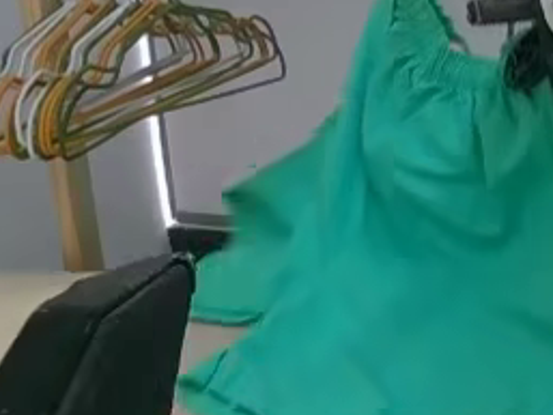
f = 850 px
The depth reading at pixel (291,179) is 640 mm.
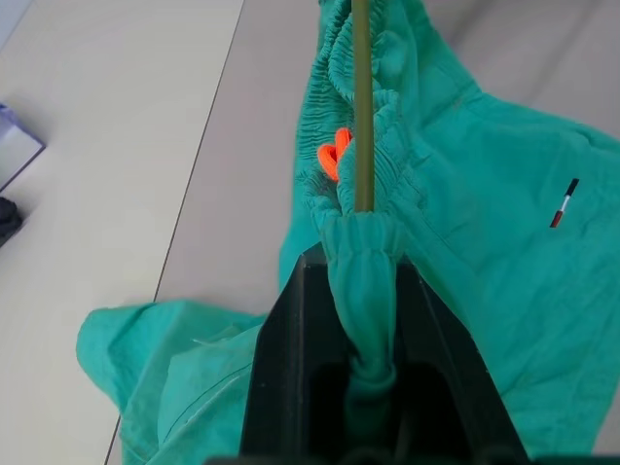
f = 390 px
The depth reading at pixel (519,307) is 223 mm.
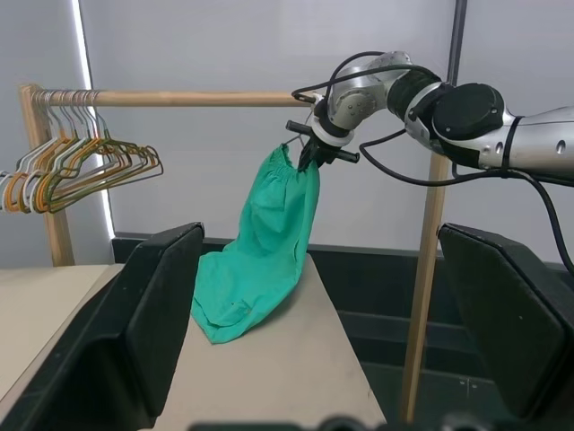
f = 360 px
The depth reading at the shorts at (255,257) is 646 mm.
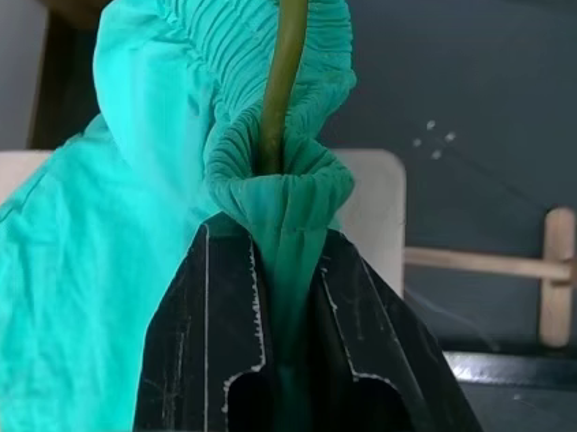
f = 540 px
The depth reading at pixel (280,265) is 73 mm.
